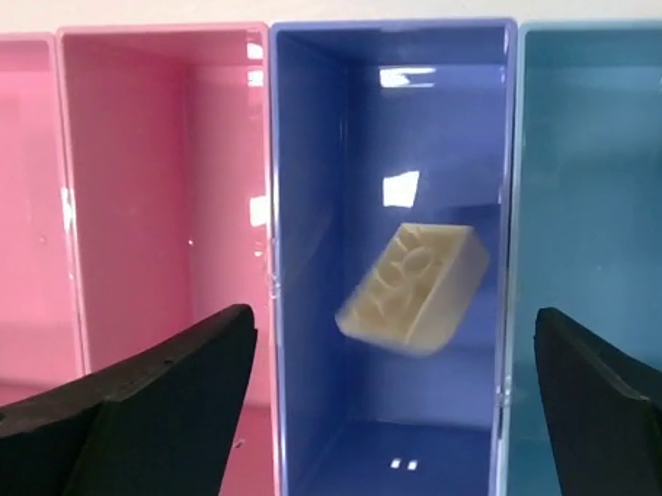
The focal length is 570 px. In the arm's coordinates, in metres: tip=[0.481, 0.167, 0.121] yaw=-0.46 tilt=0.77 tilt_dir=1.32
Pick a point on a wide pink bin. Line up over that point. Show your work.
Wide pink bin: at (166, 104)
Where the gripper would land: (447, 263)
Gap right in the picture: about -0.114 m
Gap up in the picture: about 0.066 m
Picture right, in the arm's axes = (cos(yaw), sin(yaw)) = (cos(-0.46), sin(-0.46)) = (0.896, -0.444)
Picture up, in the arm's axes = (-sin(yaw), cos(yaw)) = (0.444, 0.896)
Move = gap right * picture right + gap up * picture up = -0.114 * (0.896, -0.444) + 0.066 * (0.444, 0.896) = (-0.073, 0.110) m
New position = tip + move = (0.481, 0.167) + (-0.073, 0.110) = (0.408, 0.277) m
Length of the move = sqrt((-0.073)^2 + 0.110^2) = 0.132 m
Lined up before the move (within 0.02 m)? 0.132 >= 0.02, so no
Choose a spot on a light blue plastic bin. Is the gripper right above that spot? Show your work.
Light blue plastic bin: at (652, 133)
Where the gripper would land: (447, 263)
Gap right in the picture: about 0.080 m
Gap up in the picture: about 0.054 m
Picture right, in the arm's axes = (cos(yaw), sin(yaw)) = (cos(-0.46), sin(-0.46)) = (0.896, -0.444)
Picture up, in the arm's axes = (-sin(yaw), cos(yaw)) = (0.444, 0.896)
Move = gap right * picture right + gap up * picture up = 0.080 * (0.896, -0.444) + 0.054 * (0.444, 0.896) = (0.096, 0.013) m
New position = tip + move = (0.481, 0.167) + (0.096, 0.013) = (0.577, 0.180) m
Length of the move = sqrt(0.096^2 + 0.013^2) = 0.097 m
Lined up (within 0.02 m)? 0.097 >= 0.02, so no
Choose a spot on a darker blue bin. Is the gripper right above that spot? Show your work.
Darker blue bin: at (393, 111)
Where the gripper would land: (447, 263)
Gap right in the picture: about -0.023 m
Gap up in the picture: about 0.064 m
Picture right, in the arm's axes = (cos(yaw), sin(yaw)) = (cos(-0.46), sin(-0.46)) = (0.896, -0.444)
Picture up, in the arm's axes = (-sin(yaw), cos(yaw)) = (0.444, 0.896)
Move = gap right * picture right + gap up * picture up = -0.023 * (0.896, -0.444) + 0.064 * (0.444, 0.896) = (0.008, 0.068) m
New position = tip + move = (0.481, 0.167) + (0.008, 0.068) = (0.489, 0.235) m
Length of the move = sqrt(0.008^2 + 0.068^2) = 0.068 m
Lined up (within 0.02 m)? 0.068 >= 0.02, so no
